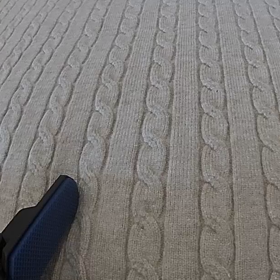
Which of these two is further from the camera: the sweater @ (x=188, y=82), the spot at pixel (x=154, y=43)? The spot at pixel (x=154, y=43)
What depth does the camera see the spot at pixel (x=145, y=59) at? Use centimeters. 16.1 cm
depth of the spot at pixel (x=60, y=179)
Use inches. 4.4 in
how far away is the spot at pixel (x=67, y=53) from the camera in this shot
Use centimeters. 17.7 cm
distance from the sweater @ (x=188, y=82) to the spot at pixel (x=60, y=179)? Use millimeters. 81 mm
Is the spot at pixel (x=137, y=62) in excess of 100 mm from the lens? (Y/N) Y
